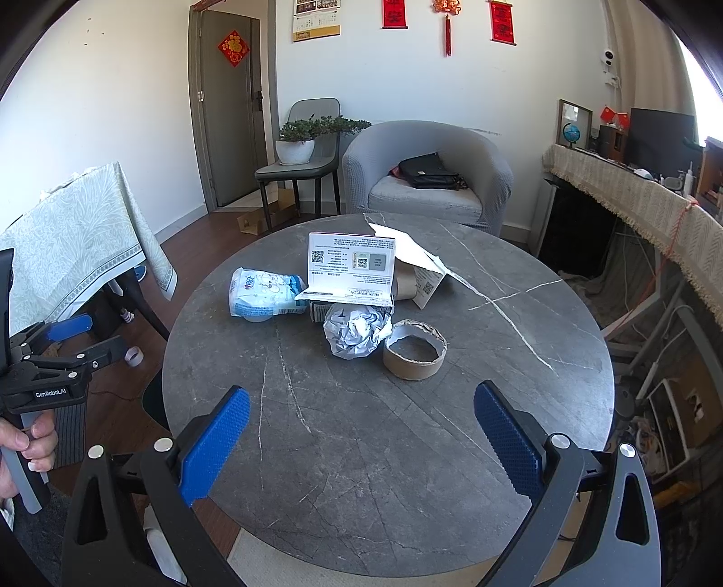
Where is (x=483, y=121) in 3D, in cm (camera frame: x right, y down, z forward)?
(70.0, -104.8, 122.1)

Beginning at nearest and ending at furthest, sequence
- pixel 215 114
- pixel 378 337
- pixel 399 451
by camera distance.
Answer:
pixel 399 451
pixel 378 337
pixel 215 114

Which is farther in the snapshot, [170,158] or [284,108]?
[170,158]

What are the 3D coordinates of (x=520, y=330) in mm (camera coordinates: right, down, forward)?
(157, 26, 240)

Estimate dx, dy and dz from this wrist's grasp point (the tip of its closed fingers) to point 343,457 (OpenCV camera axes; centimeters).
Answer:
(-1.2, 6.0, 2.7)

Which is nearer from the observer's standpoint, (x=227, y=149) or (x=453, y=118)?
(x=453, y=118)

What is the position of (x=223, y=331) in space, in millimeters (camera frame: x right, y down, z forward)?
(-134, 26, 246)

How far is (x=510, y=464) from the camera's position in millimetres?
72

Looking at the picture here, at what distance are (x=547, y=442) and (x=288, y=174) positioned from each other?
4.805 ft

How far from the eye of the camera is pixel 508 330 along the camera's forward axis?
0.241 m

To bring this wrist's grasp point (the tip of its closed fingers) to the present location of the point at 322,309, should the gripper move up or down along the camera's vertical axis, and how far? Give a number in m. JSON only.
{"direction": "up", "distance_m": 0.032}

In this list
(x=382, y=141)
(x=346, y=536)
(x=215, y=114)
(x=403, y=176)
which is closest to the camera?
(x=346, y=536)

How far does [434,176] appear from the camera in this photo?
1.151 meters

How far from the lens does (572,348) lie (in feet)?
0.709

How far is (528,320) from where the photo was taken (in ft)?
0.823

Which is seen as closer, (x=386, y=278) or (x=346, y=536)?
(x=346, y=536)

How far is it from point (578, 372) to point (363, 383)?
0.656 feet

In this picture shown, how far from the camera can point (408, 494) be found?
0.135 m

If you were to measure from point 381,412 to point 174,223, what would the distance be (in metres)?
2.371

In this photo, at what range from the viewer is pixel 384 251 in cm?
23.1

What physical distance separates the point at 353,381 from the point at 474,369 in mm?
99

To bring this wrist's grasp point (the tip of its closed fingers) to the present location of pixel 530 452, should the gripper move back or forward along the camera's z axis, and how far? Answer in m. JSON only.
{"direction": "back", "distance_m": 0.068}

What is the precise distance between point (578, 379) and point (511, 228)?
1.650 m

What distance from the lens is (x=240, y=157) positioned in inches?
88.59

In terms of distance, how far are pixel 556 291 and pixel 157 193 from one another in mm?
2388

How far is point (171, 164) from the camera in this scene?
5.288 feet

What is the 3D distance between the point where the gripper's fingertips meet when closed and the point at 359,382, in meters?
0.077
